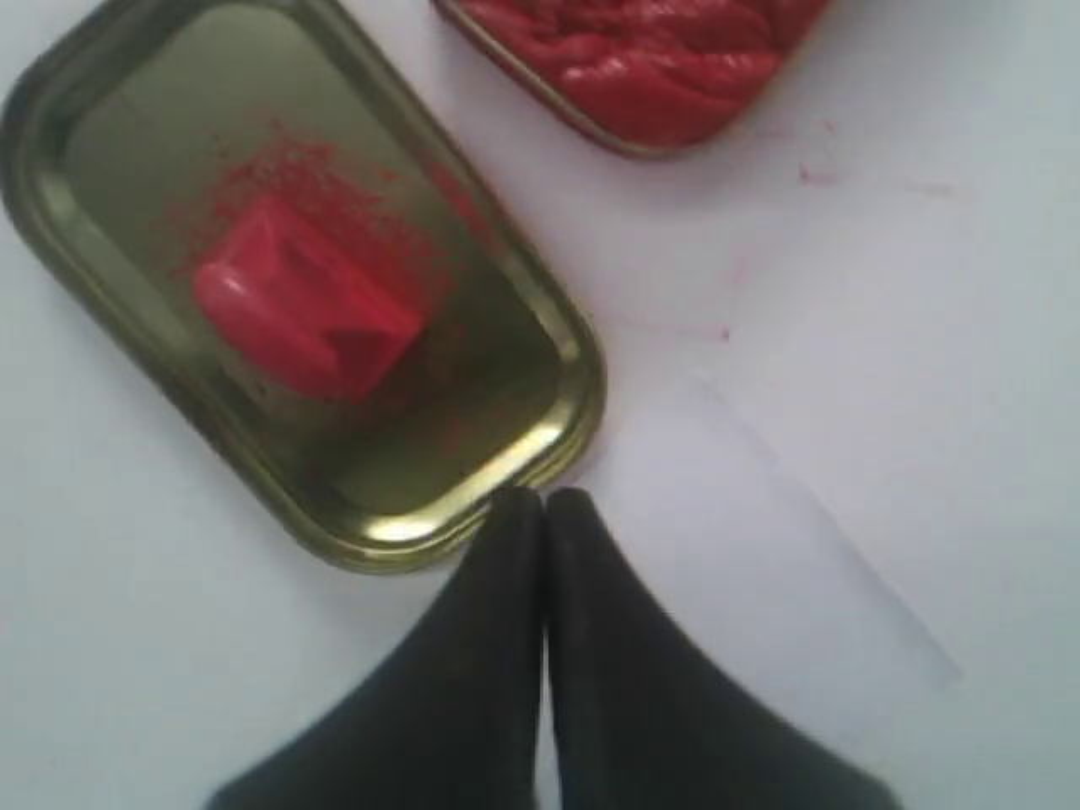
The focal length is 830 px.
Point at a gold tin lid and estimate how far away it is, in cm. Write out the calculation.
Location: (152, 100)
Endpoints: (157, 385), (451, 140)
Size in the image = √((451 - 157)² + (385 - 140)²) = 383 px
Real size ≈ 9.0 cm
Distance = focal length · real size / size in the image = 830 · 9.0 / 383 = 19.5 cm
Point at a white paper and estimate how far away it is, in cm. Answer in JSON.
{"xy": [760, 557], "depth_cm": 20.6}
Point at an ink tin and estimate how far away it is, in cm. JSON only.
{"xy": [660, 59], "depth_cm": 18.1}
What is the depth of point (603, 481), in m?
0.202
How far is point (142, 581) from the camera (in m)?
0.203
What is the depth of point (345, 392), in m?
0.182
